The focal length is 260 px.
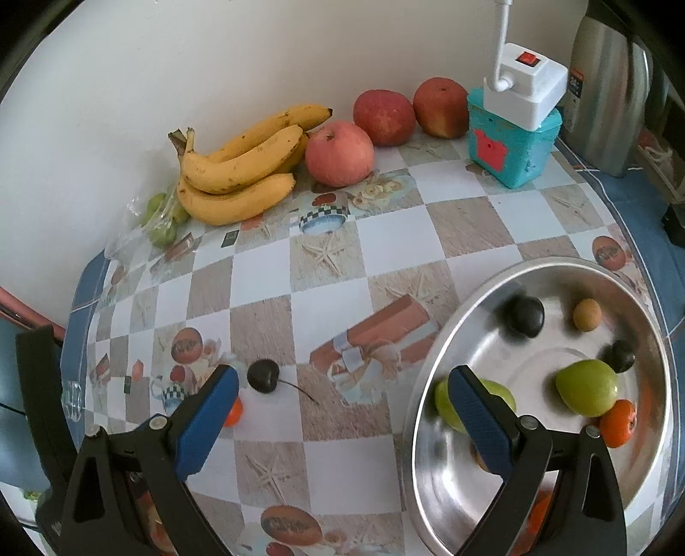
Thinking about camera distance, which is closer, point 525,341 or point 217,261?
point 525,341

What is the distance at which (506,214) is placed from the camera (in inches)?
7.87

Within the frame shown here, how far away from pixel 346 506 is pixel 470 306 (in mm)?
164

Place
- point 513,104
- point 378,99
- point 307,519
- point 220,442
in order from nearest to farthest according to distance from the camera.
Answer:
point 513,104, point 307,519, point 220,442, point 378,99

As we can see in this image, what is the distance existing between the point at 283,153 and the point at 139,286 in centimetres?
28.7

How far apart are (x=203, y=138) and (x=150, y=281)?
228 mm

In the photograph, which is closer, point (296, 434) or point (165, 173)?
point (296, 434)

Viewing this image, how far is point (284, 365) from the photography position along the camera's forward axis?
20.2 centimetres

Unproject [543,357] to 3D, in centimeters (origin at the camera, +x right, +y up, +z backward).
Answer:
(14.8, -4.7, -14.7)

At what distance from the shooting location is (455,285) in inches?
7.45

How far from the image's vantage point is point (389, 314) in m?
0.195

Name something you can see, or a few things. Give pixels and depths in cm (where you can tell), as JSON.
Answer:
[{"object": "teal plastic box", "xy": [512, 143], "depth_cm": 16.5}, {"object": "brushed metal flask", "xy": [608, 86]}]

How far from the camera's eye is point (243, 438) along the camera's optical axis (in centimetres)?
18.5

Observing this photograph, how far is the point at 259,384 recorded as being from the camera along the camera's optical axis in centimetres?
18.5

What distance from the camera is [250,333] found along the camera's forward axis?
22.2 cm

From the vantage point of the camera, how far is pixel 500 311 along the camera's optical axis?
0.522 ft

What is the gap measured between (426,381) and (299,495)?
131 mm

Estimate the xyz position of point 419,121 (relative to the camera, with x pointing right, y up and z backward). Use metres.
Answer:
(0.094, 0.208, -0.257)
